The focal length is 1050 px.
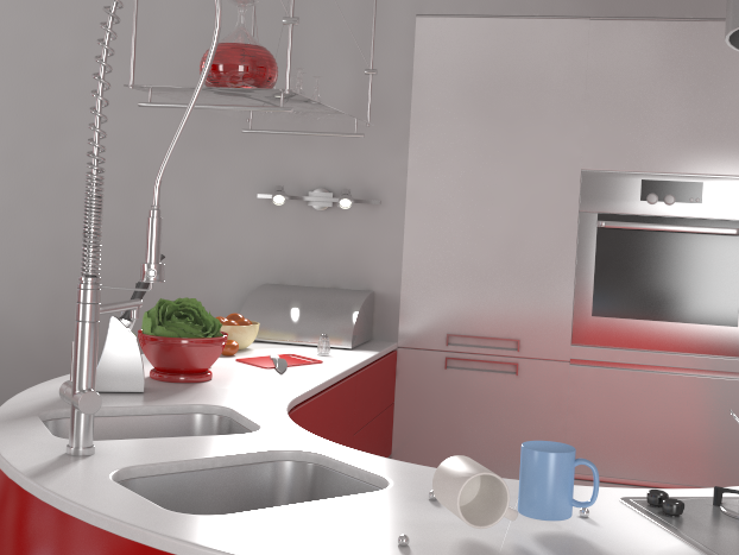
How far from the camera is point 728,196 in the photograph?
345cm

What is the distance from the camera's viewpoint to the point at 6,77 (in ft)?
13.2

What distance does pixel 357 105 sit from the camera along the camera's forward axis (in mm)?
3721

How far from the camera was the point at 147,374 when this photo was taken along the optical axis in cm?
275

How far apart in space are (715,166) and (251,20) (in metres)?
1.71

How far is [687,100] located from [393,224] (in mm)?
1076

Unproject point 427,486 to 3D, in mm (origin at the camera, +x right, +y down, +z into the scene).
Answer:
(96, 348, 1776)

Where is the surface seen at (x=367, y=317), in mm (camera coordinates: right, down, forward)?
(-6, 138, 3647)

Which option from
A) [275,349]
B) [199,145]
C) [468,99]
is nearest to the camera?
[275,349]

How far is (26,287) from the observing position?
13.3ft

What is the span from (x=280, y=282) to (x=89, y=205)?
2.00 m

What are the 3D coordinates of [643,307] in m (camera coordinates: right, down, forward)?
(0.92, 0.10, 3.54)

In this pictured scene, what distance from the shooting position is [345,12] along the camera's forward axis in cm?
371

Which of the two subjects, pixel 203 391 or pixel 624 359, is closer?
pixel 203 391

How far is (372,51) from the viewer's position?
3.50 m

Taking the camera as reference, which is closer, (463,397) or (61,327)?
(463,397)

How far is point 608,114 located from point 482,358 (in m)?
0.94

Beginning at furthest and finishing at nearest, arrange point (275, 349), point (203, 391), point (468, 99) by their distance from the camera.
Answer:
1. point (468, 99)
2. point (275, 349)
3. point (203, 391)

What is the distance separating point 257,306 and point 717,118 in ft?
5.43

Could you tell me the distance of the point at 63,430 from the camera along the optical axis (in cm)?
226

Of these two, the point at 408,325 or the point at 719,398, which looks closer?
the point at 719,398

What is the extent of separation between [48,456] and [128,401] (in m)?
0.54

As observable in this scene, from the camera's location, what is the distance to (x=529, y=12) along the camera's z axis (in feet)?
11.7
